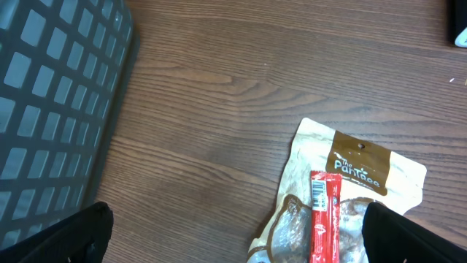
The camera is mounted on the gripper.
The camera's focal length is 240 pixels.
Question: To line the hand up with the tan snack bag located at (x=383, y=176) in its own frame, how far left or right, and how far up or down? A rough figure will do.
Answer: 7 in right, 4 in down

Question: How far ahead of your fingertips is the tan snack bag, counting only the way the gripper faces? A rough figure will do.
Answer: Roughly 6 in

